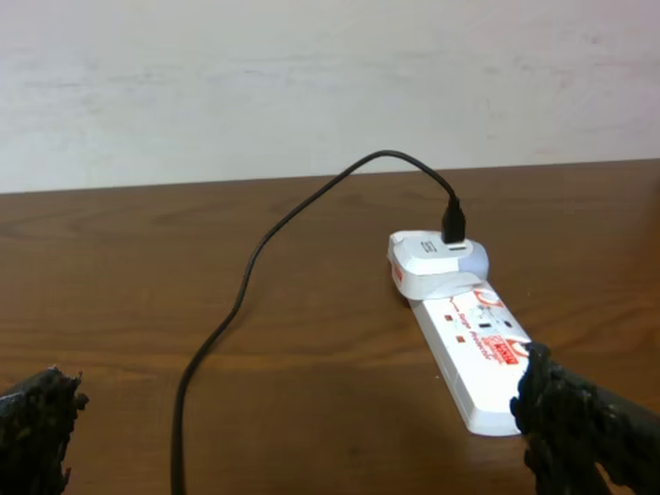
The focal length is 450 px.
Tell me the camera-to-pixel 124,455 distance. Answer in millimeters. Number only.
259

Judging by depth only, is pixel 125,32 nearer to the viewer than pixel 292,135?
yes

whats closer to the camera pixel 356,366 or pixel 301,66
pixel 356,366

